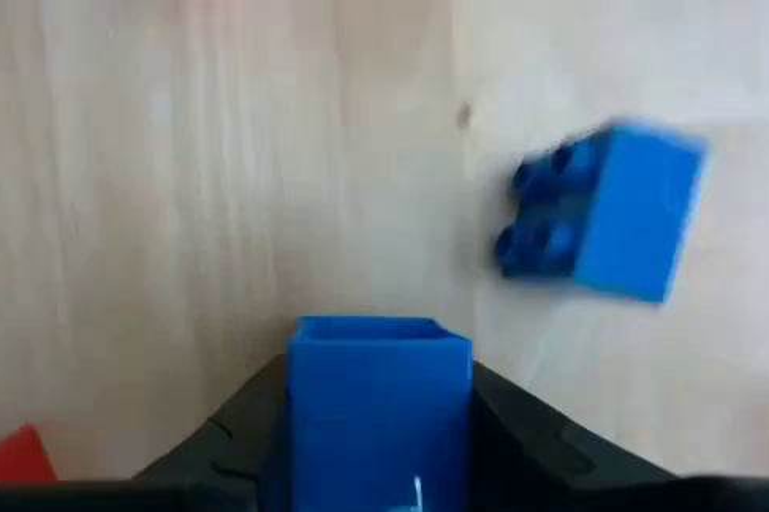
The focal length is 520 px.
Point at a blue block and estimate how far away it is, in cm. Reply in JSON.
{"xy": [603, 192], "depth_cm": 9.5}
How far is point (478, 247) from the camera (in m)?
0.125
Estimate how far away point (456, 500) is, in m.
0.085
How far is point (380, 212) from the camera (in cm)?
12.2
